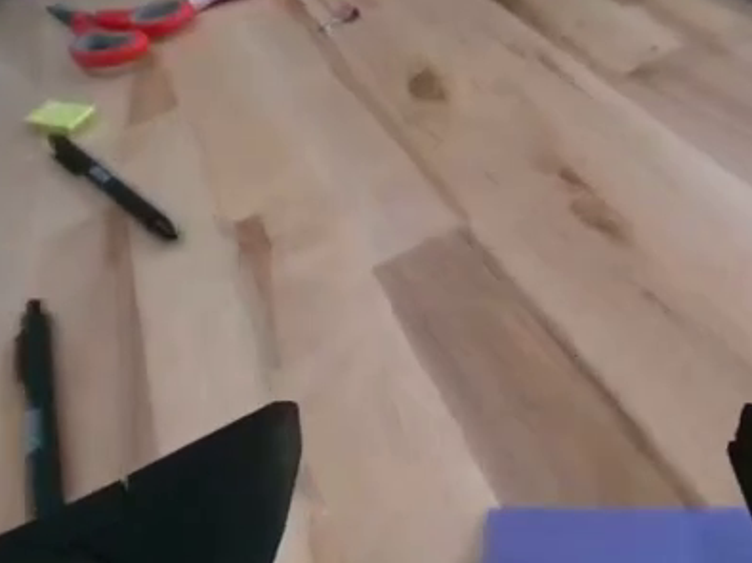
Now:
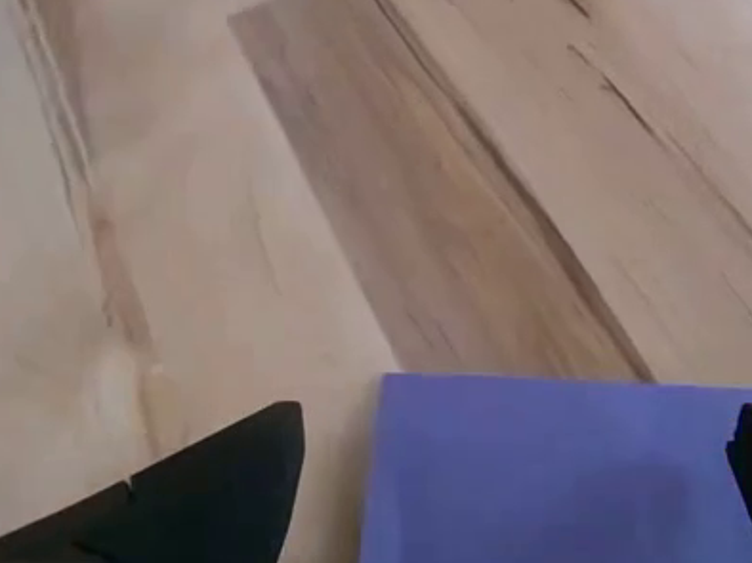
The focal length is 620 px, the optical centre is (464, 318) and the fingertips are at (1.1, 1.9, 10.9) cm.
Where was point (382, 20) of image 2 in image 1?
[479, 263]
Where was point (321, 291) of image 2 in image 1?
[441, 452]
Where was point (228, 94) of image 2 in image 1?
[372, 319]
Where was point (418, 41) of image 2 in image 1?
[504, 275]
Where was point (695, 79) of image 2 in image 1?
[713, 282]
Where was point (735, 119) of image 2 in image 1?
[747, 307]
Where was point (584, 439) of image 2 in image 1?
[648, 551]
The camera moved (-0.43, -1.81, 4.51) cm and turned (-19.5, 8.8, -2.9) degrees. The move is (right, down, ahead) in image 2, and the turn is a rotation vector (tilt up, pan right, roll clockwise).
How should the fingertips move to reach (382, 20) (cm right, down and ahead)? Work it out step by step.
In image 1: (479, 263)
Lens distortion: small, but there's too little parallax to triangulate reliably
Estimated depth ≈ 15.6 cm
Right of the camera = (x − centre x) × depth / focal length = (382 − 464) × 15.6 / 620 = -2.1 cm
Down from the camera = (y − centre y) × depth / focal length = (20 − 318) × 15.6 / 620 = -7.5 cm
From the fingertips = (right, down, depth) − fingertips = (-2.1, -7.5, 15.6) − (1.1, 1.9, 10.9) = (-3.2, -9.4, 4.7) cm
Between the fingers? no
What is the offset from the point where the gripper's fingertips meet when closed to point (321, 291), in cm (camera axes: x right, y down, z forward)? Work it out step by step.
In image 1: (441, 452)
Lens distortion: small
With the camera's turn undone = (441, 452) rotated by (19.5, -8.8, 2.9) degrees = (343, 235)
Disparity in y = 235 − 291 = -56 px
Pixels from centre = 235 − 318 = -83 px
Depth = (focal length × move down − pixels from centre × move ahead) / disparity = (620 × (-1.81) − (-83) × 4.51) / (-56) = (-1122.2 − (-374.33)) / (-56) = -747.87 / (-56) = 13.4 cm
Right of the camera = (x − centre x) × depth / focal length = (321 − 464) × 13.4 / 620 = -3.1 cm
Down from the camera = (y − centre y) × depth / focal length = (291 − 318) × 13.4 / 620 = -0.6 cm
From the fingertips = (right, down, depth) − fingertips = (-3.1, -0.6, 13.4) − (1.1, 1.9, 10.9) = (-4.2, -2.5, 2.5) cm
Between the fingers? no
